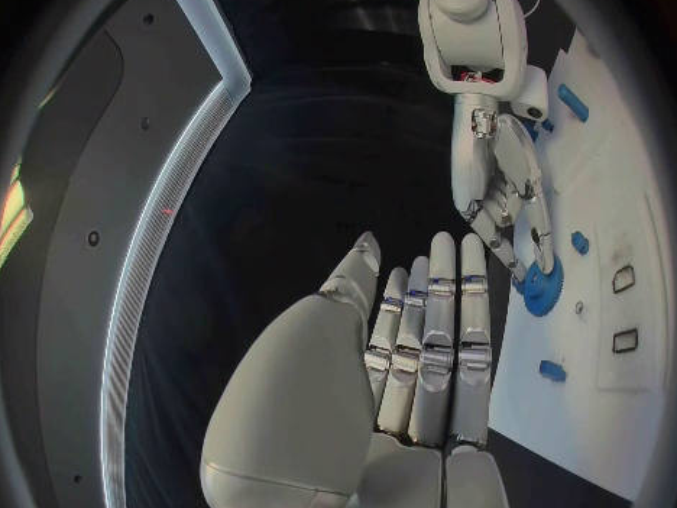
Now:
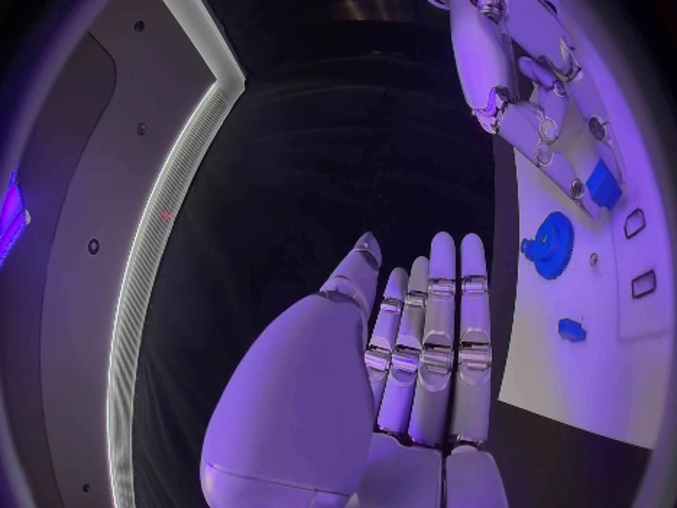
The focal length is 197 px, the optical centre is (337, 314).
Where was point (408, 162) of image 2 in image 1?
[409, 176]
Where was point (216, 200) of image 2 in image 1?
[217, 200]
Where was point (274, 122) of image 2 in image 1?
[278, 125]
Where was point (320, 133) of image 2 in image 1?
[323, 141]
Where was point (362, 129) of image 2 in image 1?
[365, 140]
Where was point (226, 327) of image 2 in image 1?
[223, 329]
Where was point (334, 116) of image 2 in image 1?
[338, 124]
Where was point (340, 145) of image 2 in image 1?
[343, 154]
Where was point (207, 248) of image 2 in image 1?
[207, 247]
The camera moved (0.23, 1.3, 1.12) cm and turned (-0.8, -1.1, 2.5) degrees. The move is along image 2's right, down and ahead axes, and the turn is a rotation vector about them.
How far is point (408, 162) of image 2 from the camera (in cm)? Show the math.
In image 1: (409, 176)
Lens distortion: too large to triangulate
Depth ≈ 55.0 cm
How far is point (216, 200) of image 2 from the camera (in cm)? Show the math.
In image 1: (217, 200)
Lens distortion: too large to triangulate
Depth ≈ 77.8 cm
